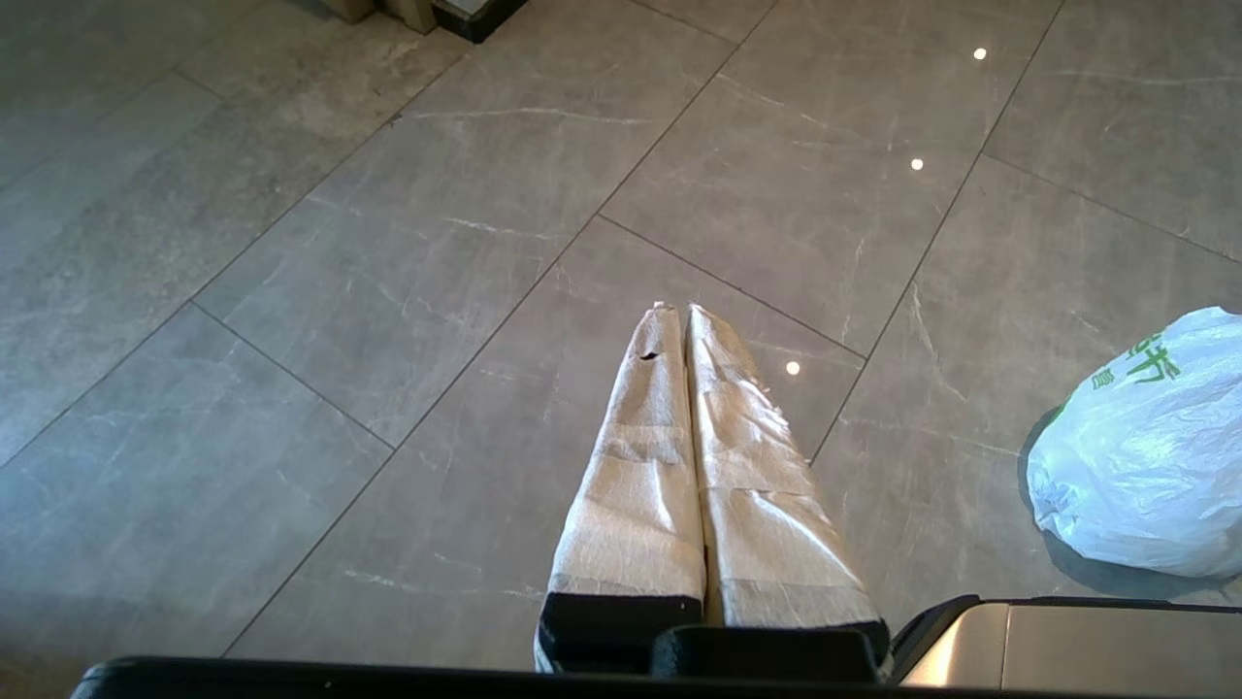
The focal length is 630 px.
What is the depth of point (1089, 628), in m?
0.417
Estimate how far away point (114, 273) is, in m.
0.862
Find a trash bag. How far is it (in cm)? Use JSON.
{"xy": [1136, 454], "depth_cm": 57.4}
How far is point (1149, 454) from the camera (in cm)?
56.4
